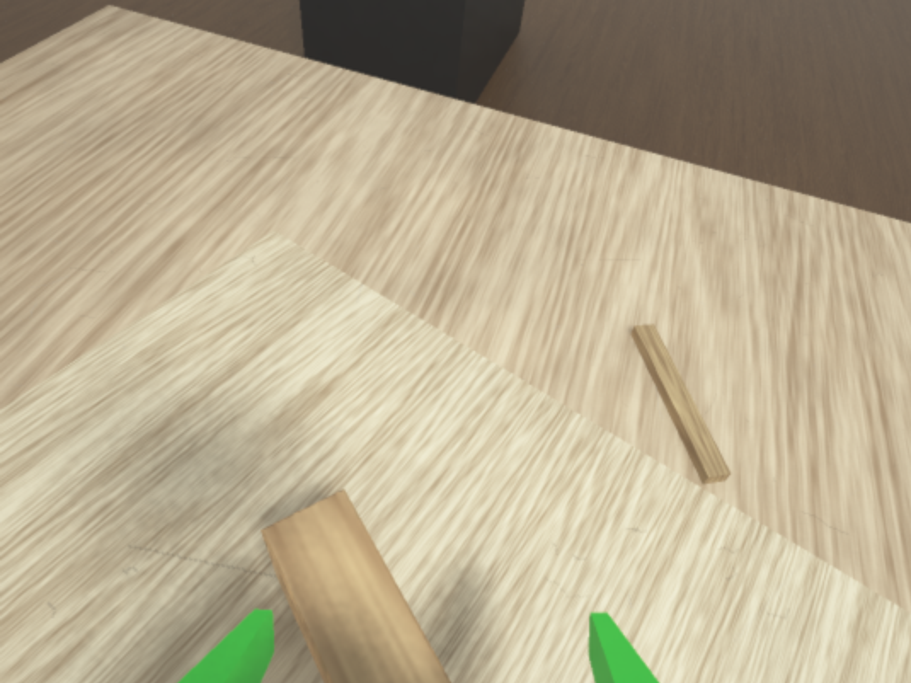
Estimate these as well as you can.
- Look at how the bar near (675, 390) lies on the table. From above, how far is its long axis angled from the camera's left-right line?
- 79 deg
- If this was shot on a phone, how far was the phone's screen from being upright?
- 50 deg
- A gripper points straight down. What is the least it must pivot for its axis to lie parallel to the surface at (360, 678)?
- 90 deg
